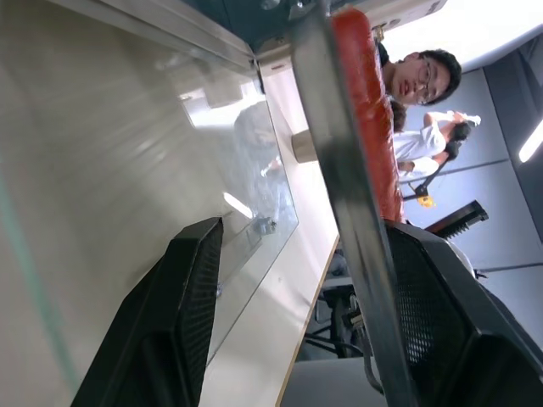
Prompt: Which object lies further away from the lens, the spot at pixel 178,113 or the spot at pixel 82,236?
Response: The spot at pixel 178,113.

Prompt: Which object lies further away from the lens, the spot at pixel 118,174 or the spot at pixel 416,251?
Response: The spot at pixel 118,174.

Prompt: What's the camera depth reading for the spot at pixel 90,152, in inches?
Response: Approximately 4.8 in.

